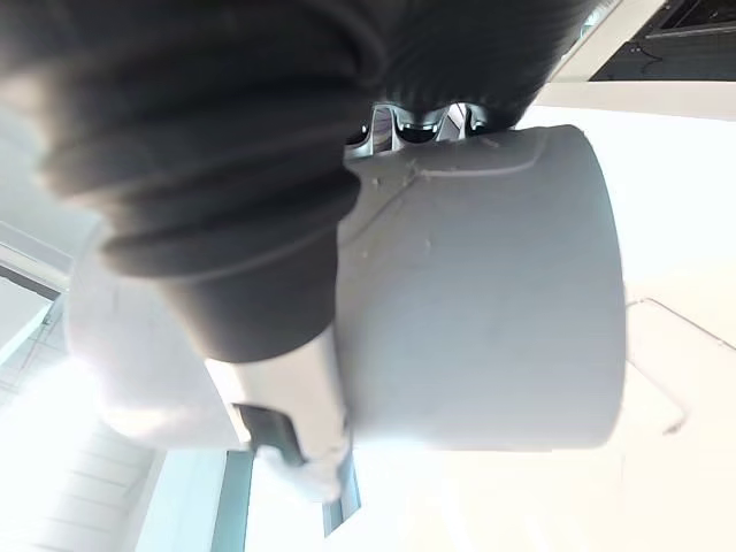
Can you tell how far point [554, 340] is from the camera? Around 0.086 metres.
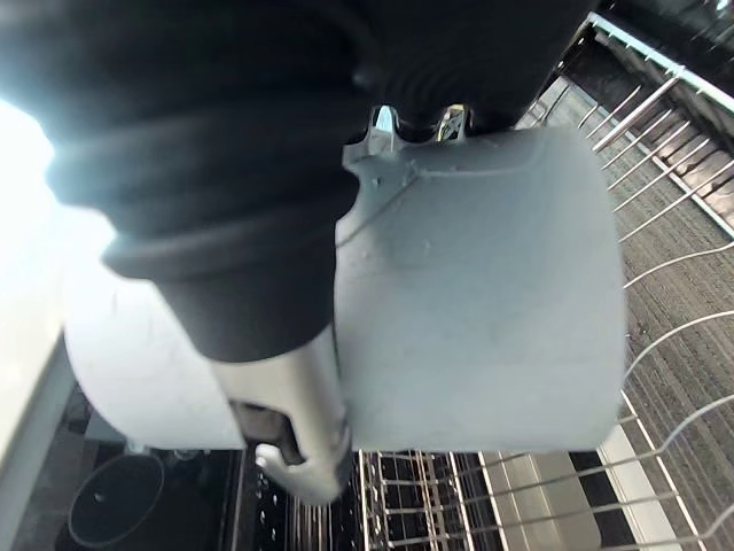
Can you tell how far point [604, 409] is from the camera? Around 0.082 metres.
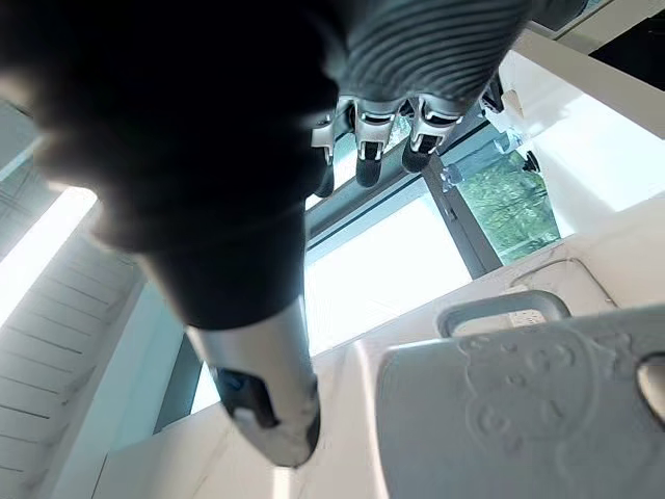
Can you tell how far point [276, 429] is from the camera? Around 0.078 metres.
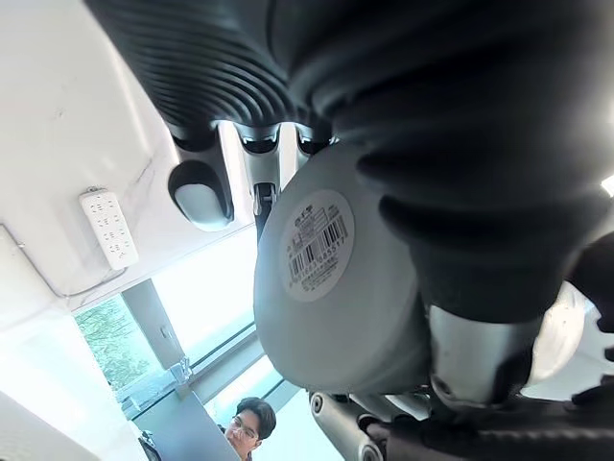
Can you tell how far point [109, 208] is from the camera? Around 0.757 metres.
